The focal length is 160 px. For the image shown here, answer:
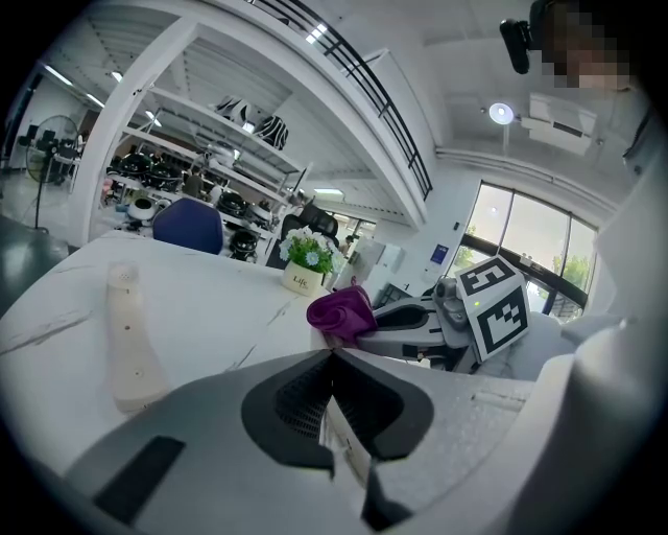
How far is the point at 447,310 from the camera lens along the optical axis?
15.0 centimetres

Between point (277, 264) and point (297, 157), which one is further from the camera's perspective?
point (297, 157)

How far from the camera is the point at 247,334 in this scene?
0.212 meters

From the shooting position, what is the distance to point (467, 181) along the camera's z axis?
3024mm

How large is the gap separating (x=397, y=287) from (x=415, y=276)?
52.6 centimetres

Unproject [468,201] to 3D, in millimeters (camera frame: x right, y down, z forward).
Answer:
(3356, -1672, 2978)

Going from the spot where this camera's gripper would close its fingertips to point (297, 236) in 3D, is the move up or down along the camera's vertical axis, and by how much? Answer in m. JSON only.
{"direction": "up", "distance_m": 0.144}

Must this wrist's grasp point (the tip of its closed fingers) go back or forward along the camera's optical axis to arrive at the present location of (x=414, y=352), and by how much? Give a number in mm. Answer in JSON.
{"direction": "forward", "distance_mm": 36}

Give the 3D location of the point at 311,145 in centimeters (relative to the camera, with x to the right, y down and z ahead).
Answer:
(-39.3, -244.9, 264.9)

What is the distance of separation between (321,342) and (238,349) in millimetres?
113

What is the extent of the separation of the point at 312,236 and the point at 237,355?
357mm

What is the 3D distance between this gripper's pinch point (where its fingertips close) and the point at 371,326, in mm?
85

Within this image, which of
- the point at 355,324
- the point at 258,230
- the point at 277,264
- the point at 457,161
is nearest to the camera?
the point at 355,324

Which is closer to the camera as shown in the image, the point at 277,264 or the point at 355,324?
the point at 355,324

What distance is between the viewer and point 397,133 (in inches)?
87.98

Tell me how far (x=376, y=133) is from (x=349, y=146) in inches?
26.56

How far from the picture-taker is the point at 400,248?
3.629 meters

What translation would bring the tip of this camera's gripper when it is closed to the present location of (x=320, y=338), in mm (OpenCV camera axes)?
(-22, 37, 85)

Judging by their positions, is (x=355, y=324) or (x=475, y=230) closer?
(x=355, y=324)

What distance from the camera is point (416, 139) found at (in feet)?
8.652

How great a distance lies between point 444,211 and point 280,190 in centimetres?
375.8

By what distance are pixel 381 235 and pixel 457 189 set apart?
2.404m

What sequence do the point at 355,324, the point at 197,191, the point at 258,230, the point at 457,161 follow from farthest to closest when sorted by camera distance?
the point at 457,161 > the point at 197,191 > the point at 258,230 > the point at 355,324

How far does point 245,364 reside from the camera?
0.164 metres

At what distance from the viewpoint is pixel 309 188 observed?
4415 mm

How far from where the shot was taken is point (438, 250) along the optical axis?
3.259 meters

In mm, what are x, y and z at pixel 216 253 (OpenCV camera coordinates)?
(-714, -98, 853)
